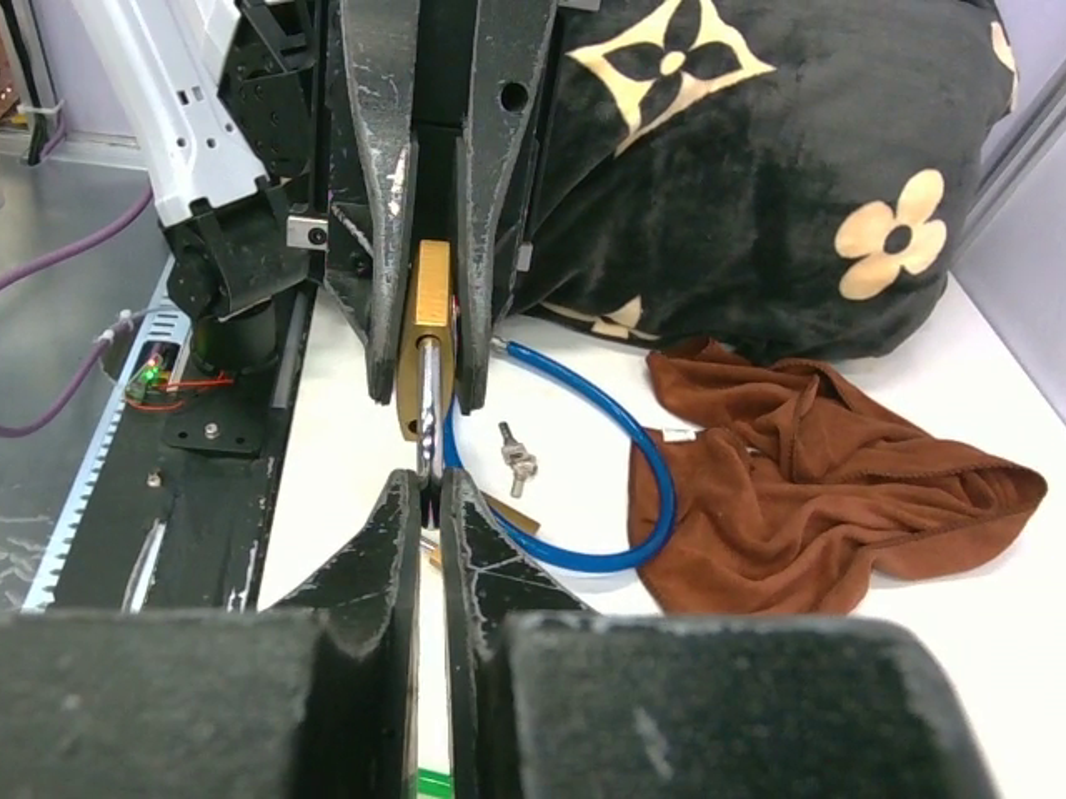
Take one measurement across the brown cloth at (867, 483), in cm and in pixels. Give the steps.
Actual size ≈ 26.6 cm
Edges: (674, 476), (1045, 490)
Apparent size = sqrt((1045 - 674)^2 + (490 - 476)^2) = 371 px
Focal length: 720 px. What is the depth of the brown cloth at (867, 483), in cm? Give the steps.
Distance = focal length * actual size / apparent size = 720 * 26.6 / 371 = 51.6 cm
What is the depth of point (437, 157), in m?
0.191
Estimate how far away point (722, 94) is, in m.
0.531
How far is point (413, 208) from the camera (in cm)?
18.4
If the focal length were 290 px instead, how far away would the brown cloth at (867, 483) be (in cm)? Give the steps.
Distance = focal length * actual size / apparent size = 290 * 26.6 / 371 = 20.8 cm
